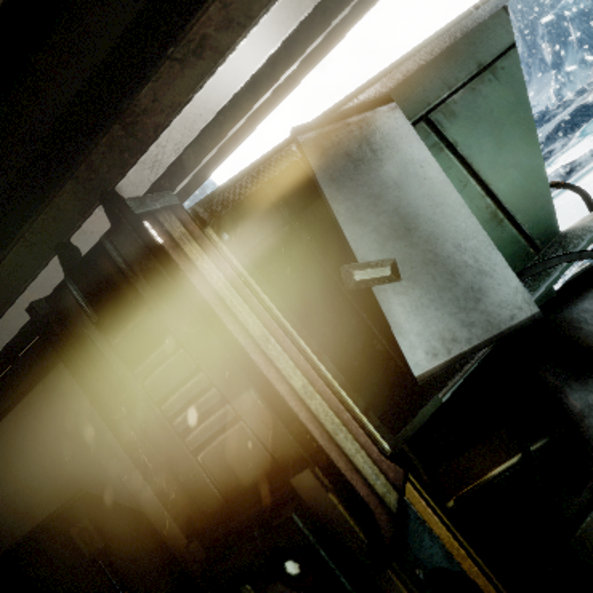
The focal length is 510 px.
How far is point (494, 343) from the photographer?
3.93ft

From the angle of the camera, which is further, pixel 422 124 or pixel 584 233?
pixel 422 124

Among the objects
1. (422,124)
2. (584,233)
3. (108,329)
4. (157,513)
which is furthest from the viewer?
(422,124)

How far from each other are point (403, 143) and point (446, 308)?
1.31ft

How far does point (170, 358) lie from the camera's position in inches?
34.0

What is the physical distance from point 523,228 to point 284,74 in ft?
3.10

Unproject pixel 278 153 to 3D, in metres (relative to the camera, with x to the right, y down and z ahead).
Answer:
(-0.04, -0.34, 1.16)

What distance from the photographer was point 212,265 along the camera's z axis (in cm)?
86

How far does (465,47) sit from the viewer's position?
59.7 inches

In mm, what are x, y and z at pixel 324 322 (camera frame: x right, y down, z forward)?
(66, 57, 1301)

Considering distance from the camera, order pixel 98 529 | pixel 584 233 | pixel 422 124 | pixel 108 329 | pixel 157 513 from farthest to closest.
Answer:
pixel 422 124 > pixel 584 233 > pixel 98 529 > pixel 157 513 > pixel 108 329

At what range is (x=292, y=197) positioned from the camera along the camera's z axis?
1330mm

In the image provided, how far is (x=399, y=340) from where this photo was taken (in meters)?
1.14

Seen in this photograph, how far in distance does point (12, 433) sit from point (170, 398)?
23.5 inches

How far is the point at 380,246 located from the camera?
116 cm

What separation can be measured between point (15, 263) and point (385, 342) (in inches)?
33.9

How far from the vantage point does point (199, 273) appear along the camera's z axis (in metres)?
0.82

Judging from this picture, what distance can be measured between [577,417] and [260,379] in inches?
30.6

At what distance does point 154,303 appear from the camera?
0.84 metres

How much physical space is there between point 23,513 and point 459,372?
42.3 inches

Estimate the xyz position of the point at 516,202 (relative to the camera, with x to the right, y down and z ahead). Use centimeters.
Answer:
(62, -27, 147)

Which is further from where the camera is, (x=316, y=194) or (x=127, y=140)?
(x=316, y=194)

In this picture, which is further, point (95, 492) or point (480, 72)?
point (480, 72)
